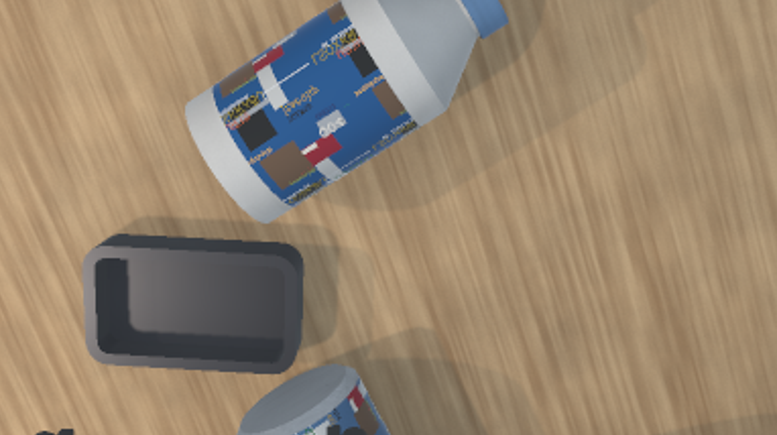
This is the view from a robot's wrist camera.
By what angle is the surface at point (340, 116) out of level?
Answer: 15 degrees
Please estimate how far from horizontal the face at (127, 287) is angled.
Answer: 0 degrees
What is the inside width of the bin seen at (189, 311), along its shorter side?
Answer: 49 millimetres
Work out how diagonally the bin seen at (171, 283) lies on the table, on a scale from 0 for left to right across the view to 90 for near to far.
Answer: 3 degrees
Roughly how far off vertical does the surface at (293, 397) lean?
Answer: 0 degrees
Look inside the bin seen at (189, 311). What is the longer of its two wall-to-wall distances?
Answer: 93 millimetres
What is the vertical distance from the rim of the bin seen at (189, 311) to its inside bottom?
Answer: 19 millimetres
